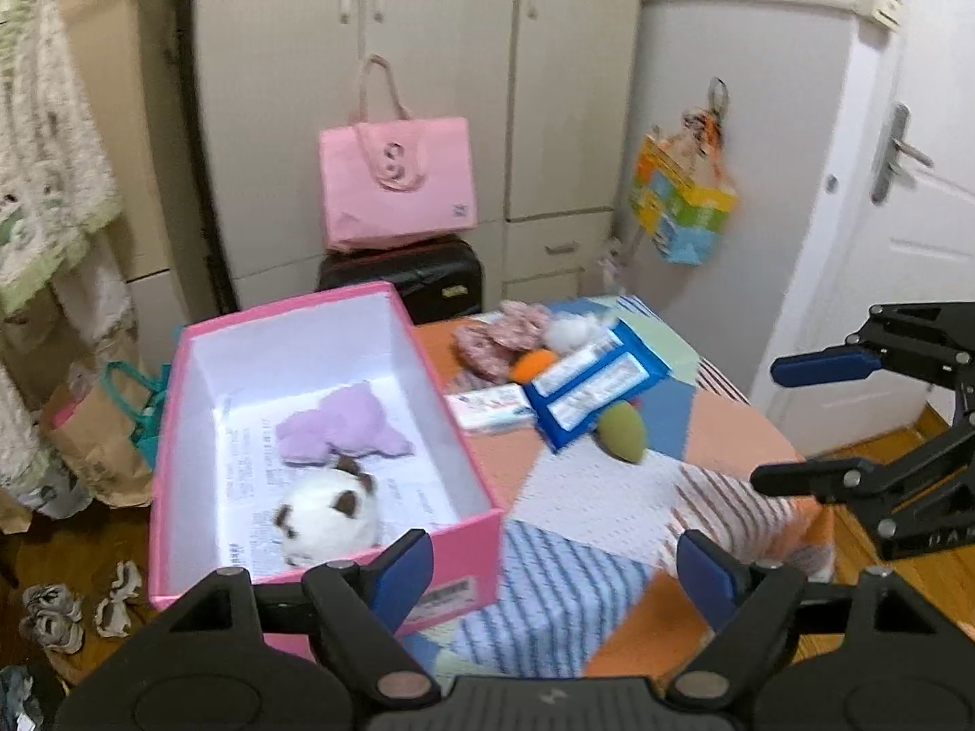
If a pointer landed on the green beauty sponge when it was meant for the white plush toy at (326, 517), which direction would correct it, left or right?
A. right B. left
B. left
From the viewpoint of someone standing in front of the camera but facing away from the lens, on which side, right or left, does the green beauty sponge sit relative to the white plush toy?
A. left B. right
B. right
